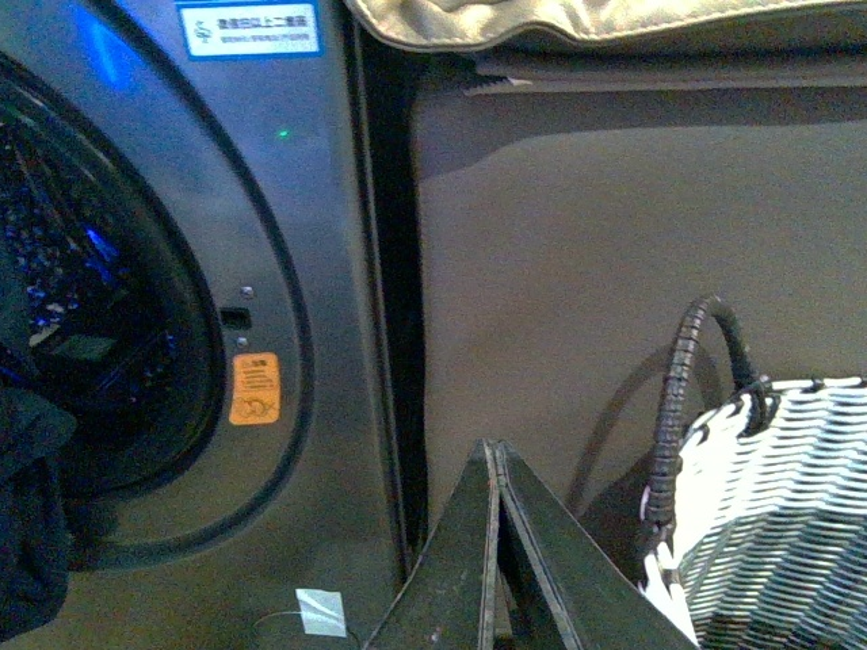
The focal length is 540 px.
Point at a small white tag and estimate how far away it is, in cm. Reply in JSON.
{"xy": [321, 608], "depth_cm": 49.3}
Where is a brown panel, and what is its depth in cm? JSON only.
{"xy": [569, 243], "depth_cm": 31.3}
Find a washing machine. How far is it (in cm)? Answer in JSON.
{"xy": [310, 271], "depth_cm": 31.9}
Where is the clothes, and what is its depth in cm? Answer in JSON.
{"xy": [26, 540], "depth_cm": 38.9}
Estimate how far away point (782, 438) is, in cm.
35.1
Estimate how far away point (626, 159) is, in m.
0.287
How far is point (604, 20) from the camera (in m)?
0.236
